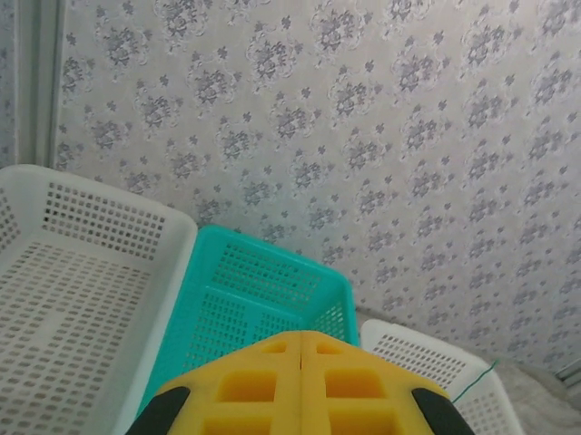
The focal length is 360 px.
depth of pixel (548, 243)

I'd estimate 24.6 in.

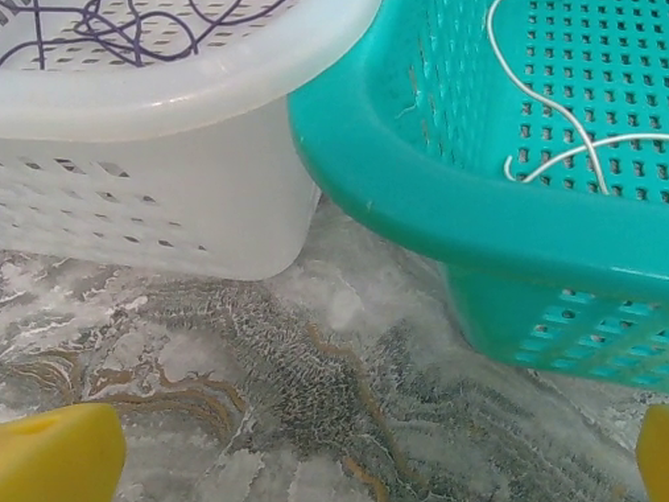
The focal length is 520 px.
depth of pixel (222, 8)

I'd estimate 11.5 in.

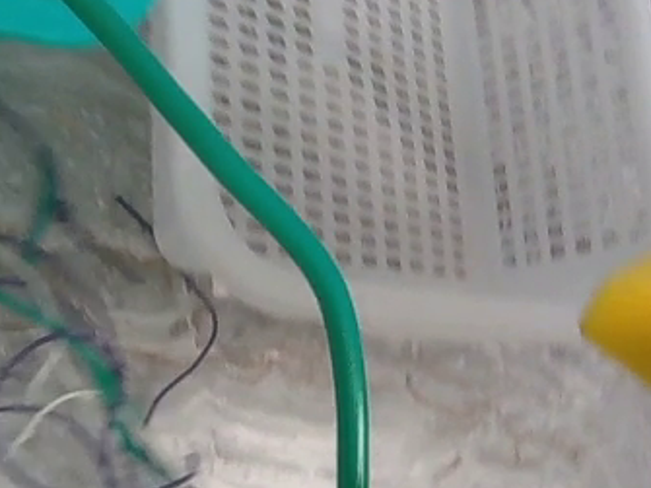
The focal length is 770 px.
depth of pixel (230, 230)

I'd estimate 8.4 in.

